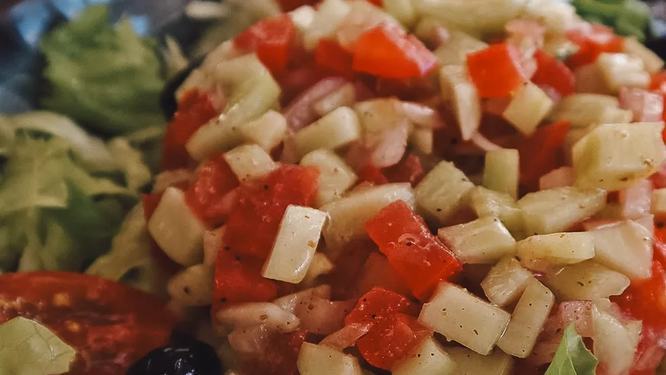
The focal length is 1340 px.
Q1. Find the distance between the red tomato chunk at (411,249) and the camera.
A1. roughly 237 mm

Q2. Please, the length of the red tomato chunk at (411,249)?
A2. roughly 17 mm

